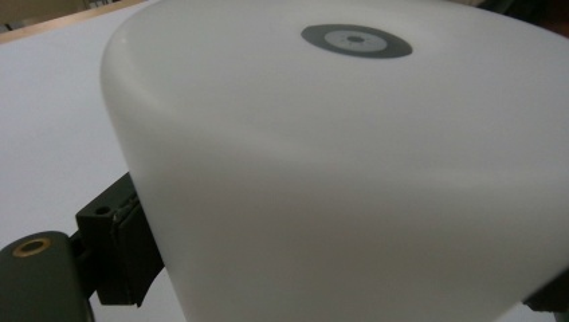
the spot at pixel column 108, row 239 distance from lens	7 cm
more remote of the spot at pixel column 6, row 134 and the spot at pixel column 57, row 91	The spot at pixel column 57, row 91
the spot at pixel column 108, row 125 camera depth	22 cm
depth of the spot at pixel column 121, row 14	41 cm
the spot at pixel column 121, row 14 → the spot at pixel column 55, row 250 length	45 cm
the spot at pixel column 26, row 124 vs the spot at pixel column 55, row 250 nearer	The spot at pixel column 55, row 250
the spot at pixel column 26, row 124–the spot at pixel column 57, row 91 distance	5 cm
spatial distance the spot at pixel column 6, row 134 to the spot at pixel column 108, row 125	7 cm
